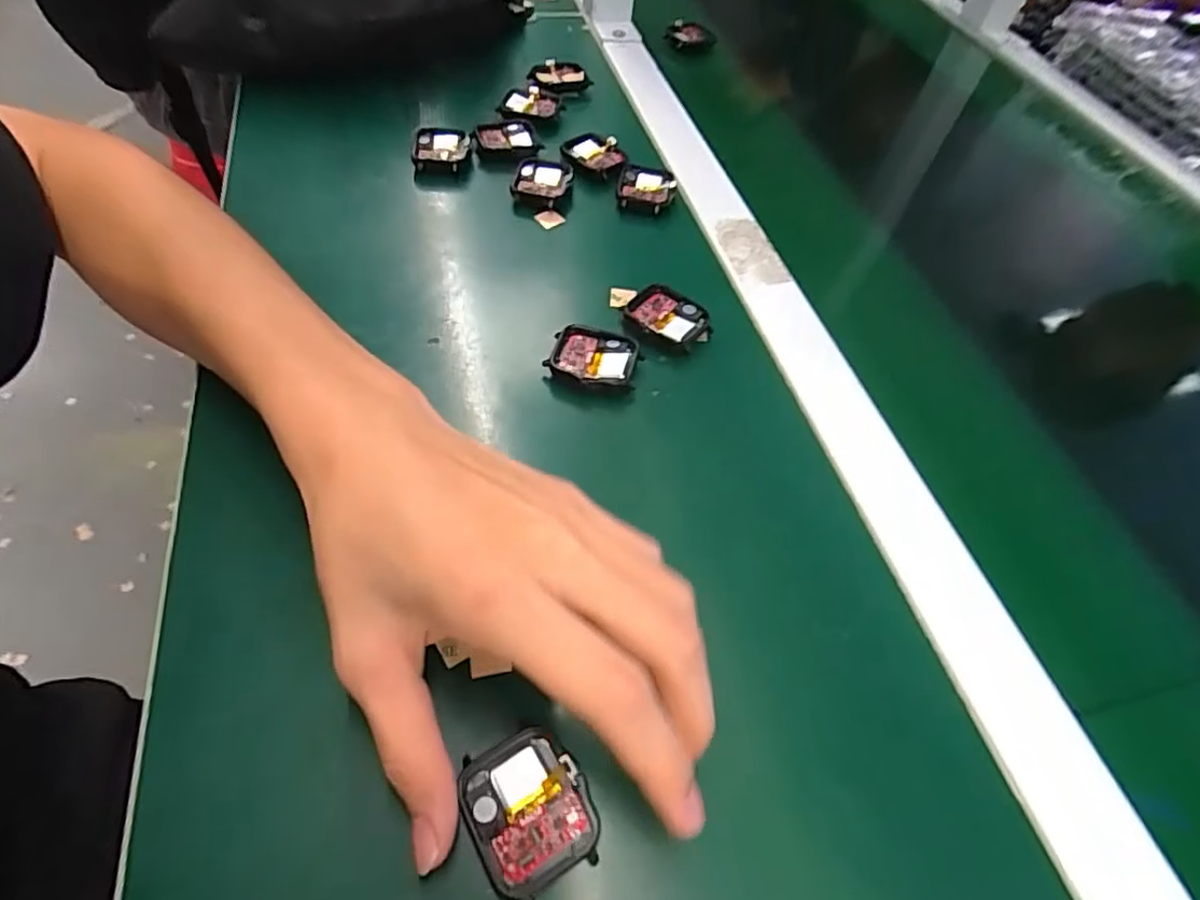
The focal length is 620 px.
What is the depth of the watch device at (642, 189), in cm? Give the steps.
Opposite edges: (617, 185), (676, 195)
Real size ≈ 4.1 cm
Size in the image = √((676 − 617)² + (195 − 185)²) = 60 px
Depth = focal length × real size / size in the image = 620 × 4.1 / 60 = 42.4 cm
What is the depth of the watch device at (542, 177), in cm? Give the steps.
Opposite edges: (516, 173), (571, 184)
Real size ≈ 3.8 cm
Size in the image = √((571 − 516)² + (184 − 173)²) = 56 px
Depth = focal length × real size / size in the image = 620 × 3.8 / 56 = 42.1 cm
